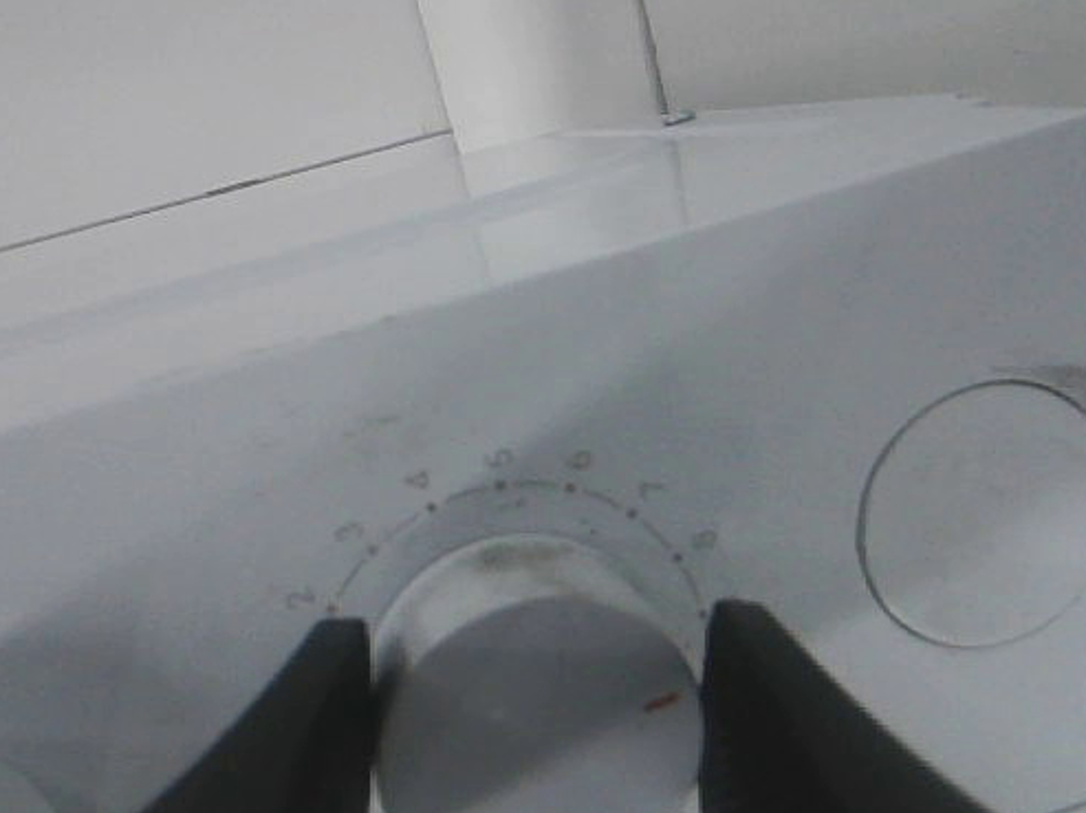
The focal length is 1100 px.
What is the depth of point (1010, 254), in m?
0.134
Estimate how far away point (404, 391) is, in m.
0.125
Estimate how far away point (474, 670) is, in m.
0.115
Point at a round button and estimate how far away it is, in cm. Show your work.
Location: (987, 525)
Edges: (987, 384), (987, 644)
Span in pixels = 644 - 384 = 260 px
Real span ~ 3.5 cm
Distance from the camera = focal length * real span / span in pixels = 1100 * 3.5 / 260 = 14.8 cm
